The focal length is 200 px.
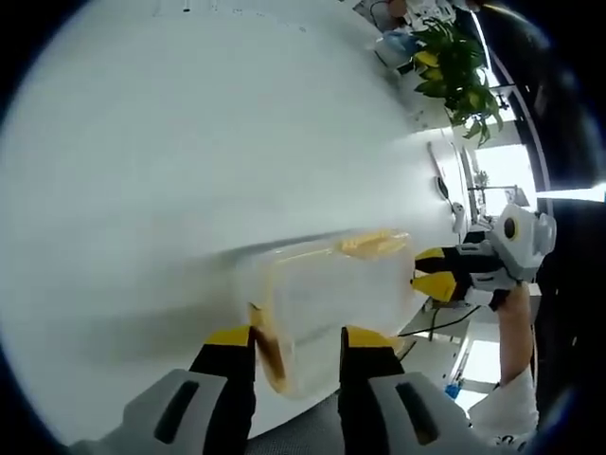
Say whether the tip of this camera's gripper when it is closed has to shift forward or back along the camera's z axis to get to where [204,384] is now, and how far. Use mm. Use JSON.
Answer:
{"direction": "back", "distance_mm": 75}

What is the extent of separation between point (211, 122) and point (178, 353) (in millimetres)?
201

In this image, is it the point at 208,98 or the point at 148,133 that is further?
the point at 208,98

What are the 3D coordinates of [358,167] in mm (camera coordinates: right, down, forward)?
(80, -94, 261)

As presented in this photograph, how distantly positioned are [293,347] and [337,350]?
0.233 ft

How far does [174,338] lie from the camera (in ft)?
0.397

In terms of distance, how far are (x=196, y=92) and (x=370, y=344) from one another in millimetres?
239

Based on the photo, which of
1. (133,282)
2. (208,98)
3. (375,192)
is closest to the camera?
(133,282)

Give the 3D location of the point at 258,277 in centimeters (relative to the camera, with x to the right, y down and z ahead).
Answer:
(-3.8, 3.7, 16.9)

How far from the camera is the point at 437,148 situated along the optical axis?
23.92 inches

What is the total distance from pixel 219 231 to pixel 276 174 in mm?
76

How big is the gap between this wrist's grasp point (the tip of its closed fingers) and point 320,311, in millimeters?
85

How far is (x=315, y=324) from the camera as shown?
0.646 ft

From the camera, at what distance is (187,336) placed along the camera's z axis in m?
0.128

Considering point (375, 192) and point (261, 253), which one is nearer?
point (261, 253)

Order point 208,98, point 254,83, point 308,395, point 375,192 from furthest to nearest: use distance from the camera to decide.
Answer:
1. point 375,192
2. point 308,395
3. point 254,83
4. point 208,98

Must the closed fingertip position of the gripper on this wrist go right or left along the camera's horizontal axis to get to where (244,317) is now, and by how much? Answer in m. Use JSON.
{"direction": "left", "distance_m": 0.046}

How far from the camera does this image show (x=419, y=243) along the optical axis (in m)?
0.385

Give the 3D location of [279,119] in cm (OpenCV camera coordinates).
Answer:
(-2.3, -12.3, 18.9)

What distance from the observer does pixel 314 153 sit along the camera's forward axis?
0.215 meters

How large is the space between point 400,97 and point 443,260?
0.504m

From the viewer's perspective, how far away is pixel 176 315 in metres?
0.125

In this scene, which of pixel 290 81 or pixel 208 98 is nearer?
pixel 208 98

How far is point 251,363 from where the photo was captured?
7.3cm

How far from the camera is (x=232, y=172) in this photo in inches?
6.28

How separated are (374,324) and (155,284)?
281mm

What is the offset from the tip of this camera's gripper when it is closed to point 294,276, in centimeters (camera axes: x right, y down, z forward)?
(-0.3, -1.2, 6.0)
